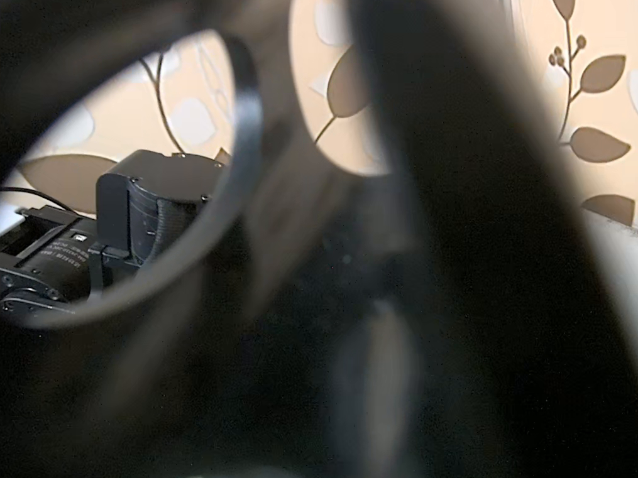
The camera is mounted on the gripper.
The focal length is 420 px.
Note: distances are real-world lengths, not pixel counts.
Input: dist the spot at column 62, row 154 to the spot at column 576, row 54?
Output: Best guess: 29.6 inches.
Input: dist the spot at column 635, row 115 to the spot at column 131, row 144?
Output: Best guess: 27.8 inches.
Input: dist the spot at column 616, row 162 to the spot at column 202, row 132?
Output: Best guess: 24.3 inches.
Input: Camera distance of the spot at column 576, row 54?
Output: Looks like 22.9 inches.
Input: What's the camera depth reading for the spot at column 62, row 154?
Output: It's roughly 25.2 inches from the lens.
